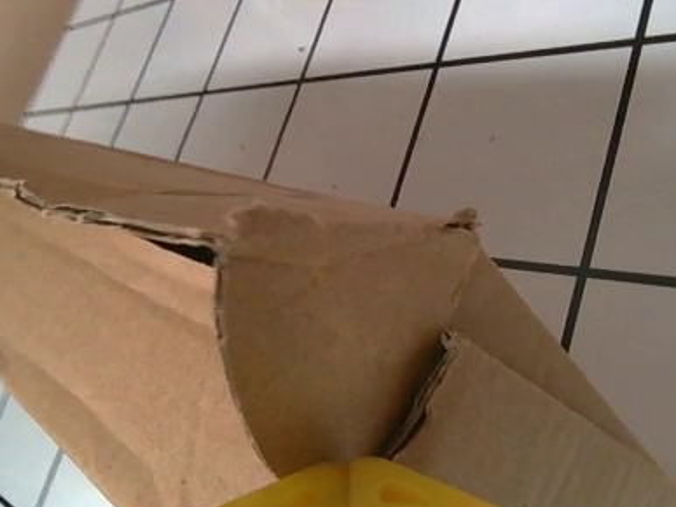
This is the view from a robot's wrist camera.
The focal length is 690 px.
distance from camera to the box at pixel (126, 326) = 0.16 meters.
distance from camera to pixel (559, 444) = 0.13 meters.
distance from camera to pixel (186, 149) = 0.47 meters.
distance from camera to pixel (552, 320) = 0.26 meters.
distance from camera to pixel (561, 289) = 0.26 meters.
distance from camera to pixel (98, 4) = 0.68 meters.
